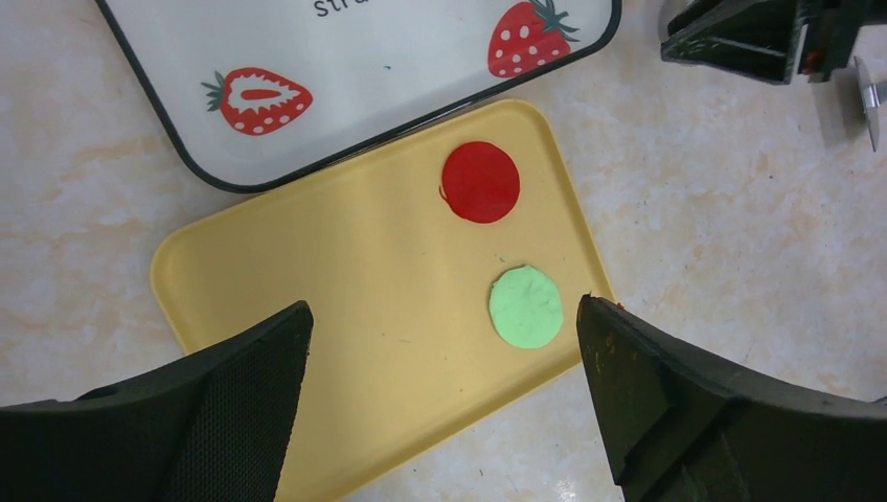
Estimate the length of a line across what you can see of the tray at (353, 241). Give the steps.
Actual size ≈ 22.3 cm
Edges: (333, 166), (447, 436)
Size in pixels = √((447 - 333)² + (436 - 166)²) = 293 px
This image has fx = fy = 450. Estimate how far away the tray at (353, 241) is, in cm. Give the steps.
Depth = focal length · actual size / size in pixels = 450 · 22.3 / 293 = 34.2 cm
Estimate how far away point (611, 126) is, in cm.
38.4
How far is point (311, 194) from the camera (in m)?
0.32
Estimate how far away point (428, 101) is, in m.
0.34
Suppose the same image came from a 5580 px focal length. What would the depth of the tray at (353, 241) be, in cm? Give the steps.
Depth = focal length · actual size / size in pixels = 5580 · 22.3 / 293 = 424.7 cm
